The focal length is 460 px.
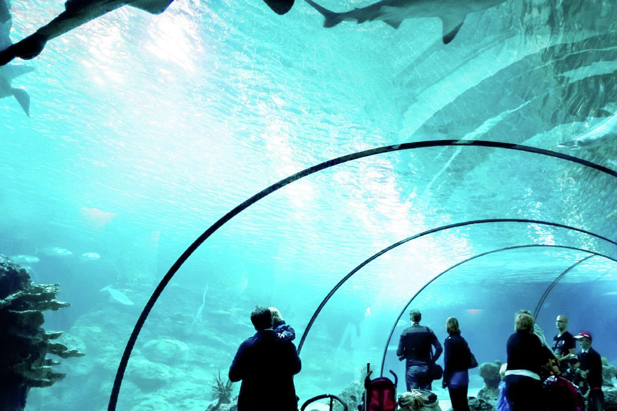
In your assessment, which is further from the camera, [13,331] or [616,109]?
[13,331]

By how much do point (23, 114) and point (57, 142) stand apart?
10.1ft

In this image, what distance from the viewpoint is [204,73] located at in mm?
7765

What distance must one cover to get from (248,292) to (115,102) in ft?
227

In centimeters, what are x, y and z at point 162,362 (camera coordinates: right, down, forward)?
(-1337, 1473, 4586)

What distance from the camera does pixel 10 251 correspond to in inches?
2657

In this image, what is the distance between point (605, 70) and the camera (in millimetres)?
4721

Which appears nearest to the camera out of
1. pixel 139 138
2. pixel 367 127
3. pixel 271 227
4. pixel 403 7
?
pixel 403 7

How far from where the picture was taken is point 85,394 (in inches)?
1662

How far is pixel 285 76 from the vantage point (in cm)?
700

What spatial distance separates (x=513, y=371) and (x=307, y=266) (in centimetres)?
4028

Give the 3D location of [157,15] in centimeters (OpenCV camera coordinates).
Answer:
(-177, -229, 575)

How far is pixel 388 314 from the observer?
180ft

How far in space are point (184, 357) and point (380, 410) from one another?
44867mm

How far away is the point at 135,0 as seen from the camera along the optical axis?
4.62 meters

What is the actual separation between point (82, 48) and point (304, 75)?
5210 millimetres

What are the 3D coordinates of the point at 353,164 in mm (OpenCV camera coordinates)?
(1088, -932, 10352)

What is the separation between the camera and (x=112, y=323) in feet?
161

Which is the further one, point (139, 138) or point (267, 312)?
point (139, 138)

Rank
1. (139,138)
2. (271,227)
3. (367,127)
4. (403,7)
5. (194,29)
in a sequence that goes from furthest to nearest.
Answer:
(271,227), (139,138), (367,127), (194,29), (403,7)

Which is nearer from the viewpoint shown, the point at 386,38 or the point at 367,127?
the point at 386,38

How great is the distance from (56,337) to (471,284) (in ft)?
94.4

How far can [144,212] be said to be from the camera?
4335 cm
